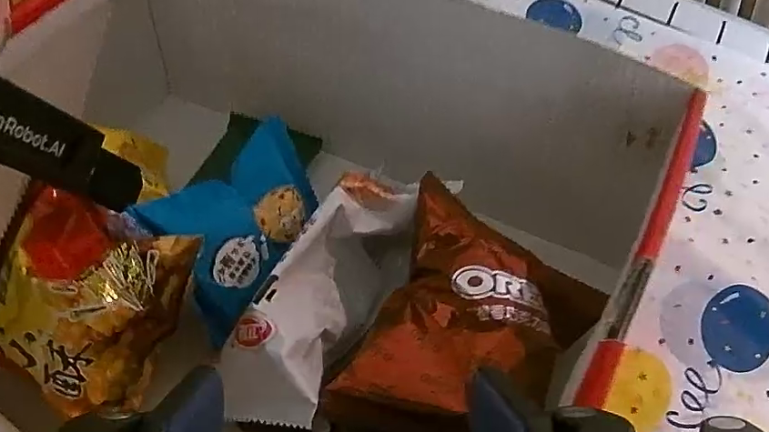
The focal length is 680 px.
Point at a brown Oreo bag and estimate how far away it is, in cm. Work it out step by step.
Position in the image: (478, 302)
Endpoints: (386, 299), (550, 376)
Span in pixels = √((550 - 386)² + (376 - 299)²) = 181 px
Real span ≈ 6.4 cm
Depth = focal length · real span / span in pixels = 680 · 6.4 / 181 = 24.0 cm
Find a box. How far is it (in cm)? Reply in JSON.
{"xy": [569, 142], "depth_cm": 25.9}
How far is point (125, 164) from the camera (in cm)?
19.1
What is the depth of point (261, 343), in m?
0.22
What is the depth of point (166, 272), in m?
0.23
